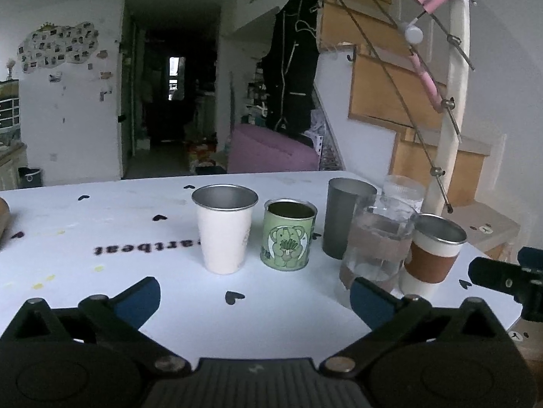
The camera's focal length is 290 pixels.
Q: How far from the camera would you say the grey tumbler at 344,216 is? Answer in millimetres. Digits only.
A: 385
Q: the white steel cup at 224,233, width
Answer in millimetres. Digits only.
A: 64
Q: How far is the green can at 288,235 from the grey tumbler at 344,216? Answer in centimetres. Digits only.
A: 8.8
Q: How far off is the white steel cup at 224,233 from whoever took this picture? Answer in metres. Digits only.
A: 0.332
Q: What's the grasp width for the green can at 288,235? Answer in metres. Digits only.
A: 0.063
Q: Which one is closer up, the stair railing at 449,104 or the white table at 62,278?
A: white table
